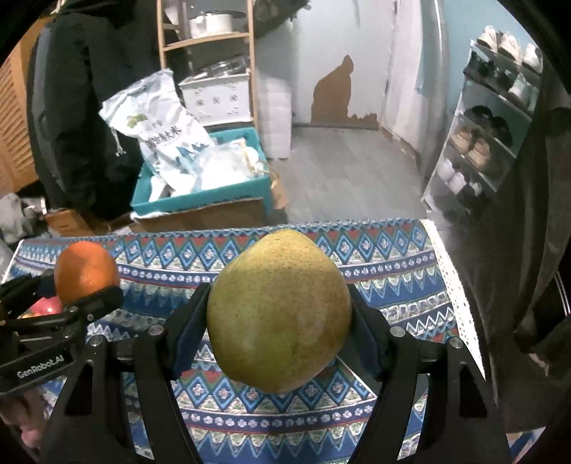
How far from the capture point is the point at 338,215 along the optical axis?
918 millimetres

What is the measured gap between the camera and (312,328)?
7.5 centimetres

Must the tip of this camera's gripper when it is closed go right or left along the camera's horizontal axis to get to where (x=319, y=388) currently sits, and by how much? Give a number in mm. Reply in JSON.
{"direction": "right", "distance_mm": 54}

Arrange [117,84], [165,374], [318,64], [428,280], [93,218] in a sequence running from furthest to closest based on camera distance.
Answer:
[318,64], [93,218], [117,84], [428,280], [165,374]

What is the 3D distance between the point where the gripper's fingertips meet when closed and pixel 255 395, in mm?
194

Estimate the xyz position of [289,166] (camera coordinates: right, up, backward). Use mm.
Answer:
(75, 351, -1160)

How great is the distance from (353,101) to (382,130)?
35.2 centimetres

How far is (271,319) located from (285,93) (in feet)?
3.50

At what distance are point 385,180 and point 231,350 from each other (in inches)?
48.71

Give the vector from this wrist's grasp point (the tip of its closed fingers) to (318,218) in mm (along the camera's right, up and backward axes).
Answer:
(175, 86, -775)

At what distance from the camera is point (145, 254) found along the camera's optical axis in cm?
33.1

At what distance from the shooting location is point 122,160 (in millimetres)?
517

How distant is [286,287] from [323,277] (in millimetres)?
17

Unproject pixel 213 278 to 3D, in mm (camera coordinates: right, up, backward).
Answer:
(-94, -72, -320)

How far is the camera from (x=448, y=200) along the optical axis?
2.639 ft

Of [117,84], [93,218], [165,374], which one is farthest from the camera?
[93,218]

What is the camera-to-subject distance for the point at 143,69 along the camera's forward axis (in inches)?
17.74

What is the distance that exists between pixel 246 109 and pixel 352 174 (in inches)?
27.78

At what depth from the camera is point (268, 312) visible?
76 mm

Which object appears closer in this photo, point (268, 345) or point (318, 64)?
point (268, 345)

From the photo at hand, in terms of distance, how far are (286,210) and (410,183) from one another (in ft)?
2.52

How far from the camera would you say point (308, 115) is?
4.739ft

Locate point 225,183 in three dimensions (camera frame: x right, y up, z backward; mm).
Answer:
(-121, 112, -510)

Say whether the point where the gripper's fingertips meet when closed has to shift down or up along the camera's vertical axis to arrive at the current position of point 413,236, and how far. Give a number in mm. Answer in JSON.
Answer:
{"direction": "up", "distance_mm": 27}

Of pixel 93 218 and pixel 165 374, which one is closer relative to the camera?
pixel 165 374

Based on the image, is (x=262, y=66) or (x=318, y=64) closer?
(x=262, y=66)

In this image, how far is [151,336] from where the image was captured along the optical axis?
0.07 metres
